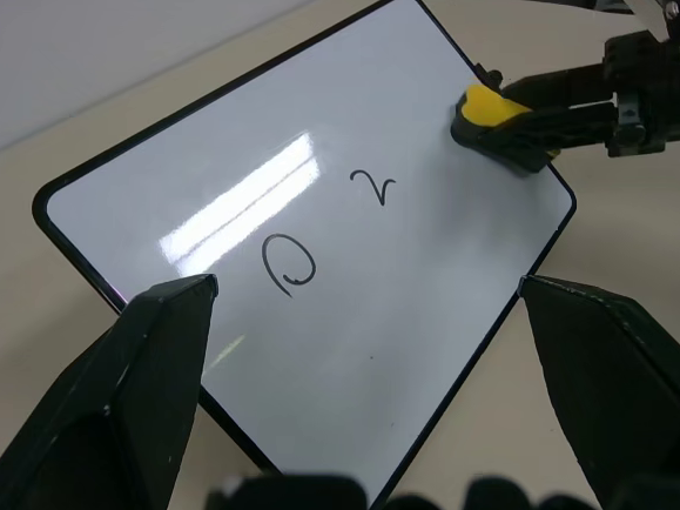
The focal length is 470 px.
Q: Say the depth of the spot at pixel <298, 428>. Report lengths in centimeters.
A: I'd say 20.4 cm.
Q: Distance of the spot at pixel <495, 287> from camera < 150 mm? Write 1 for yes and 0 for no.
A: 0
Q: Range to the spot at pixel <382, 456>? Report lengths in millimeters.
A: The camera is 217 mm from the spot at pixel <382, 456>.
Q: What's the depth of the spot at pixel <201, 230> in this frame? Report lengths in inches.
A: I'd estimate 8.2 in.
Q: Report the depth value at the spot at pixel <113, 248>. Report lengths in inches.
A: The spot at pixel <113, 248> sits about 7.5 in away.
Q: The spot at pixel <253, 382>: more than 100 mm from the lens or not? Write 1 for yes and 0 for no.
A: 1
